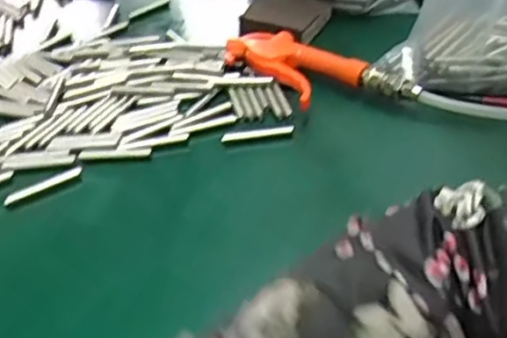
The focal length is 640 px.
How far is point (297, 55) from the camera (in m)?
0.573
